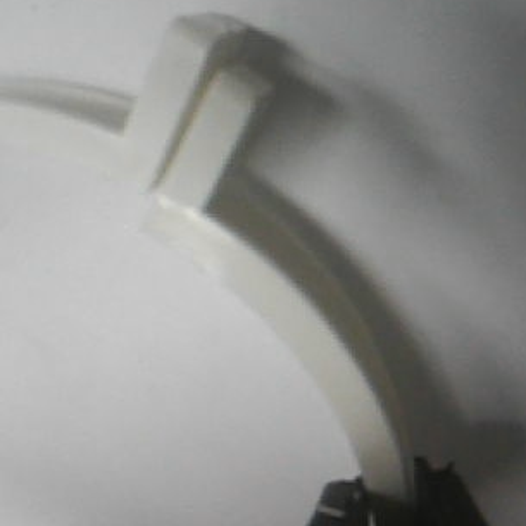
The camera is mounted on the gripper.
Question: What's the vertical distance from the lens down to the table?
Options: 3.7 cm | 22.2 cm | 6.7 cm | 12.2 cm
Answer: 12.2 cm

